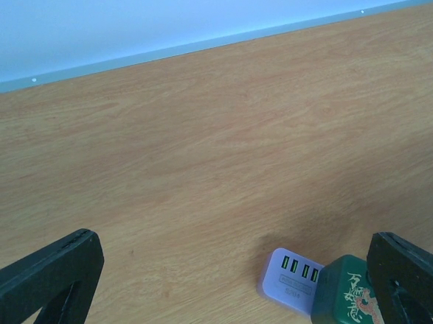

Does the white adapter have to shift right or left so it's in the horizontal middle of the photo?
left
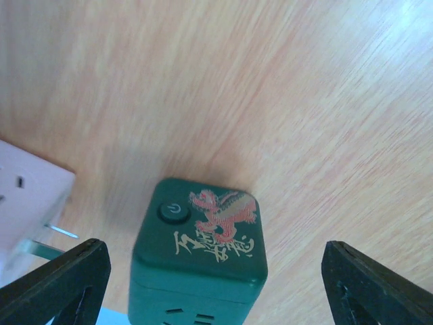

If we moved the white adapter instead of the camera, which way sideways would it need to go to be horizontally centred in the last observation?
right
